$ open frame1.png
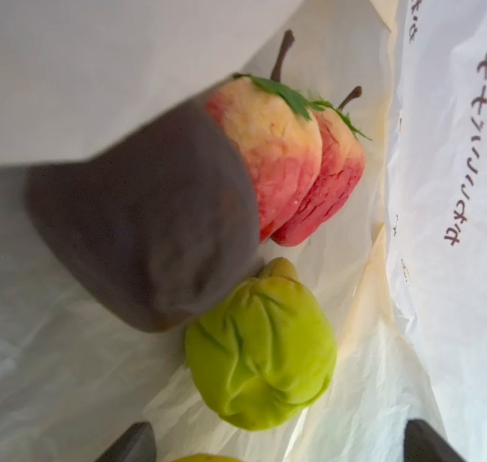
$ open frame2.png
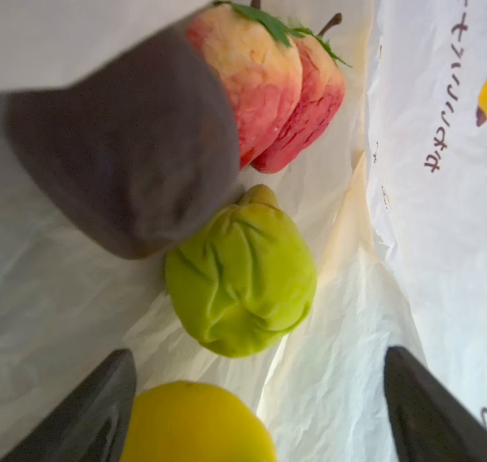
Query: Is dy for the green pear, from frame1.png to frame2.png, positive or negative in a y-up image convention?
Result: positive
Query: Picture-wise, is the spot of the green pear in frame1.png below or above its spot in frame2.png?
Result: below
